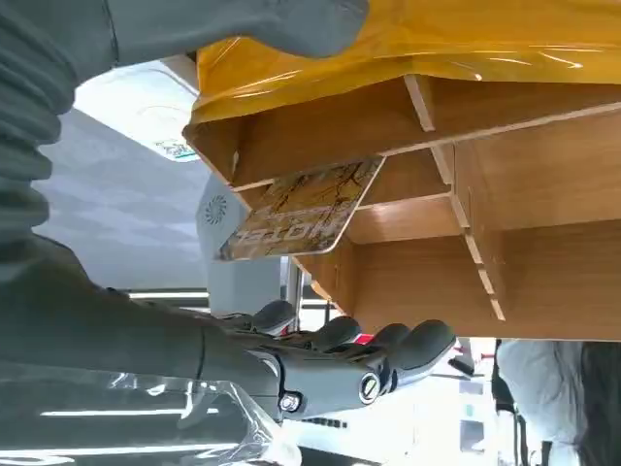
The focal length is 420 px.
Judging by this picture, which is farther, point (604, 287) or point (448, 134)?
point (604, 287)

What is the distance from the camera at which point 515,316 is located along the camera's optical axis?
0.219 m

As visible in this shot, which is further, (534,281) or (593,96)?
(534,281)

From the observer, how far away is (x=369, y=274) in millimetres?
276

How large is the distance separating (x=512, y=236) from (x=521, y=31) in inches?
5.63

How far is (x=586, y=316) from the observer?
0.201 metres

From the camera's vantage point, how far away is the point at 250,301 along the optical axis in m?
1.176

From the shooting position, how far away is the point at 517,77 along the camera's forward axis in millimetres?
118

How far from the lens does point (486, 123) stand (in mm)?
132

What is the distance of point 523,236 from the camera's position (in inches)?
9.03

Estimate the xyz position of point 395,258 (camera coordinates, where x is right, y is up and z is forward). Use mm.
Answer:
(55, -17, 268)

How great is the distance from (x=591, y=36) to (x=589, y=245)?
0.137 metres

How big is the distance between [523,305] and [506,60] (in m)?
0.147

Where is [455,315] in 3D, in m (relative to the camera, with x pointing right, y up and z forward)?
(0.083, -0.047, 0.237)

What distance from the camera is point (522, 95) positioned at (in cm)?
12.8

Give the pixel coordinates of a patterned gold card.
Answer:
(299, 212)

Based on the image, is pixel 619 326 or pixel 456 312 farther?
pixel 456 312

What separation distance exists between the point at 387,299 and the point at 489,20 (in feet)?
0.587
